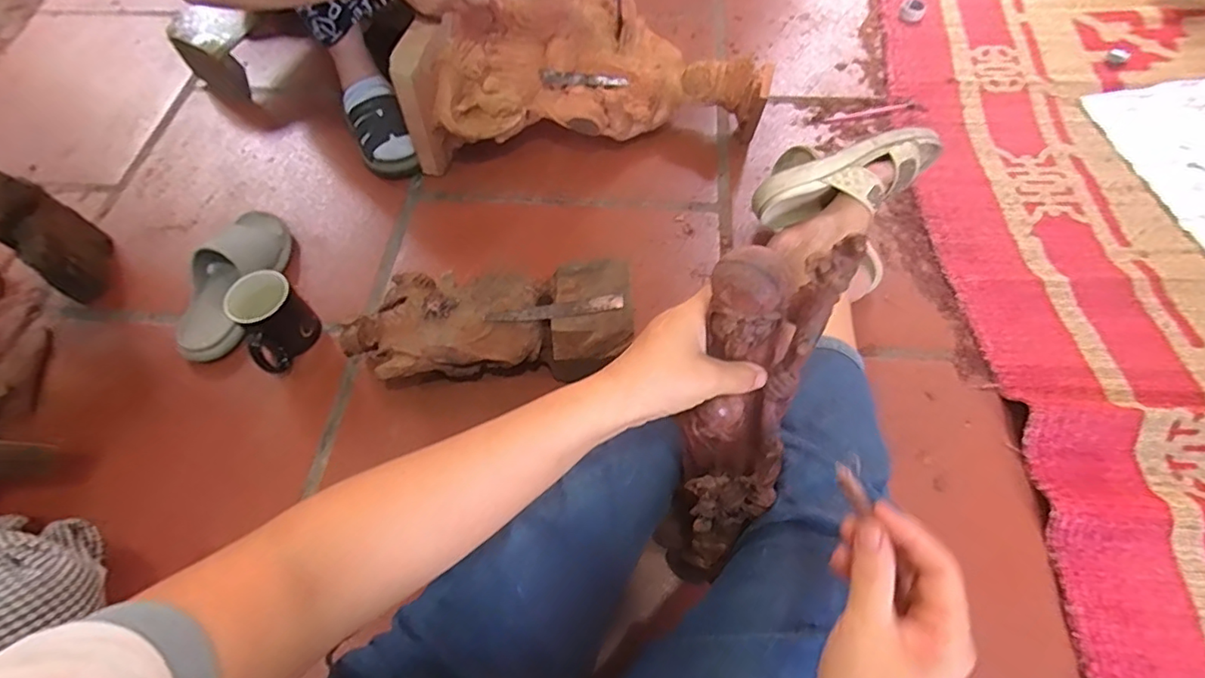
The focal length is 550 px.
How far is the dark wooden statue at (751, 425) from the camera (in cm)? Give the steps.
Edge pixels: (788, 258), (673, 572)
Real span across the view: about 26.2 cm
Apparent span = sqrt((788 - 673)^2 + (572 - 258)^2) = 334 px
Distance = focal length * real span / apparent span = 550 * 26.2 / 334 = 43.1 cm
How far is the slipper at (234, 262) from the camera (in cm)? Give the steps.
Edge pixels: (268, 212), (182, 356)
Real span across the view: about 24.3 cm
Apparent span = sqrt((268 - 182)^2 + (356 - 212)^2) = 168 px
Distance = focal length * real span / apparent span = 550 * 24.3 / 168 = 79.6 cm
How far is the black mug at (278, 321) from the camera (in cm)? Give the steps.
Edge pixels: (238, 279), (299, 355)
Real span across the view: about 13.3 cm
Apparent span = sqrt((299 - 238)^2 + (355 - 279)^2) = 97 px
Distance = focal length * real span / apparent span = 550 * 13.3 / 97 = 75.4 cm
